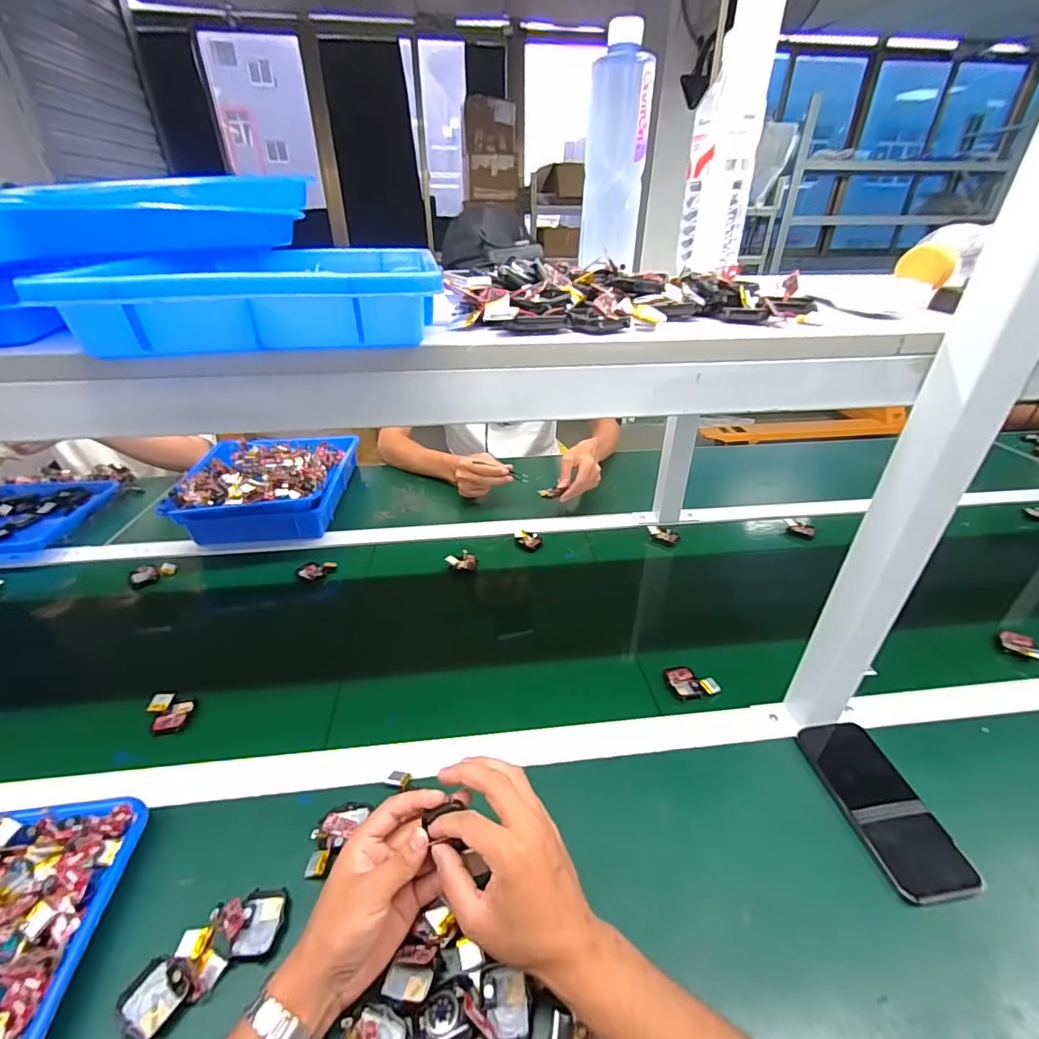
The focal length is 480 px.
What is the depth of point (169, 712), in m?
0.548
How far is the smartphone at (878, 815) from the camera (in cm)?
47.6
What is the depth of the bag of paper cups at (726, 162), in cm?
53.4
